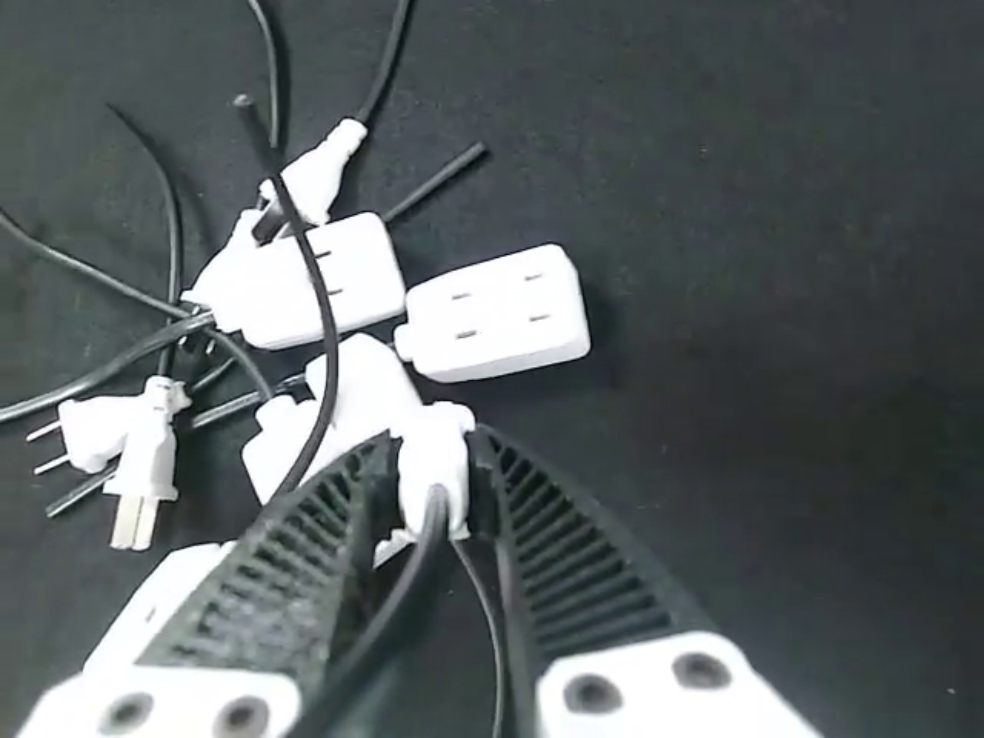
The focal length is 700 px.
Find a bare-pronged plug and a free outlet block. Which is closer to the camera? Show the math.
Bare-pronged plug: at (119, 434), depth ≈ 22.6 cm
Free outlet block: at (492, 325), depth ≈ 19.1 cm
Compare the depths: 19.1 < 22.6
Closer: free outlet block
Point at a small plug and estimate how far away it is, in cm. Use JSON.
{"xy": [314, 179], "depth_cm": 23.1}
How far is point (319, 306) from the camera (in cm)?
20.2
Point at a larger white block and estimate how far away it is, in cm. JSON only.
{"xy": [302, 277], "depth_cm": 20.5}
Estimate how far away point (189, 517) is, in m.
0.22
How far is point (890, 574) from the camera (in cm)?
17.3
